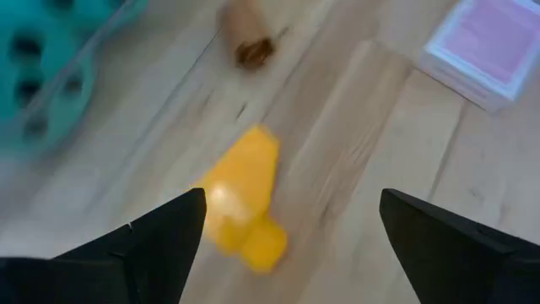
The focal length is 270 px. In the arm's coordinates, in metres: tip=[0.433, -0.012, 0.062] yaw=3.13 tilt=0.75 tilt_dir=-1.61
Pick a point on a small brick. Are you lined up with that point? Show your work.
Small brick: at (240, 198)
Spot straight below the gripper: (285, 226)
Offset right in the picture ≈ -0.025 m
Offset up in the picture ≈ 0.010 m
Picture right, in the arm's axes = (cos(yaw), sin(yaw)) = (cos(3.13), sin(3.13)) = (-1.000, 0.012)
Picture up, in the arm's axes = (-sin(yaw), cos(yaw)) = (-0.012, -1.000)
Move = offset right × picture right + offset up × picture up = -0.025 × (-1.000, 0.012) + 0.010 × (-0.012, -1.000) = (0.025, -0.010) m
Goal = tip + move = (0.433, -0.012) + (0.025, -0.010) = (0.458, -0.022) m
Length of the move = √(0.025² + (-0.010)²) = 0.027 m
Lined up (within 0.02 m)? 0.027 ≥ 0.02, so no
